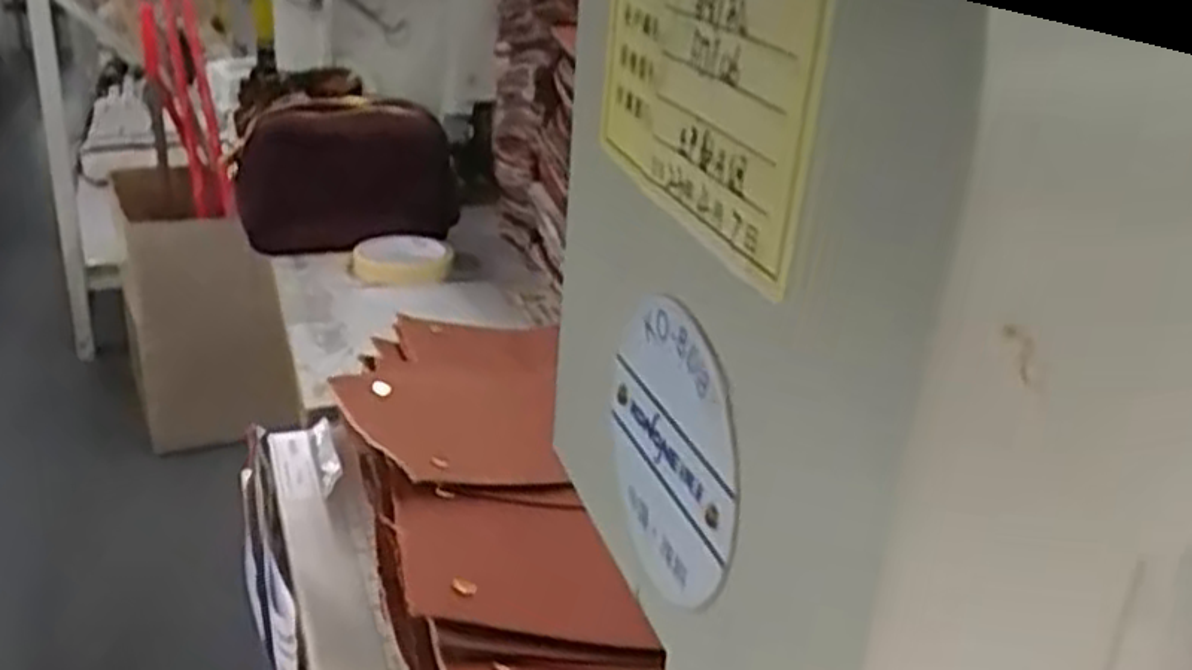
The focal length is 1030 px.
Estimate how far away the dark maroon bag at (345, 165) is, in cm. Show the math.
Endpoints: (232, 177), (455, 177)
True size ≈ 21.5 cm
Size in pixels = 455 - 232 = 223 px
Distance from the camera = focal length * true size / size in pixels = 1030 * 21.5 / 223 = 99.3 cm
